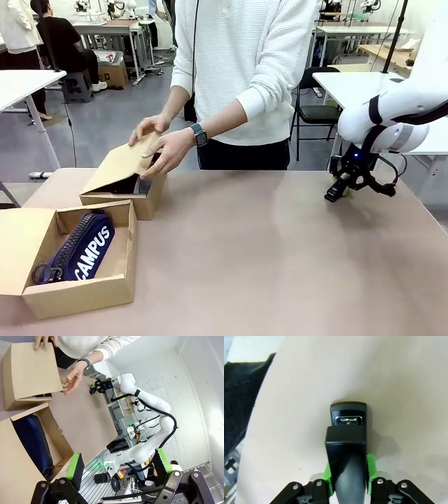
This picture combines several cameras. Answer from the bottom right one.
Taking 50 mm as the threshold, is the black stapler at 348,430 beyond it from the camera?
yes

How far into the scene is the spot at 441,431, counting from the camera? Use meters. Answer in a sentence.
The spot at 441,431 appears at a camera distance of 0.123 m.

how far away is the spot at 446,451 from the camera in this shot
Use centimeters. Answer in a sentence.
The spot at 446,451 appears at a camera distance of 13.0 cm.

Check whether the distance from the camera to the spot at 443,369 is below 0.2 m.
yes

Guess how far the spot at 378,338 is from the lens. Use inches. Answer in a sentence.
Along the camera's viewing axis, the spot at 378,338 is 4.2 in out.

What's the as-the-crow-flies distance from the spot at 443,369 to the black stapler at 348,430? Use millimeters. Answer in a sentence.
The distance separating the spot at 443,369 and the black stapler at 348,430 is roughly 98 mm.

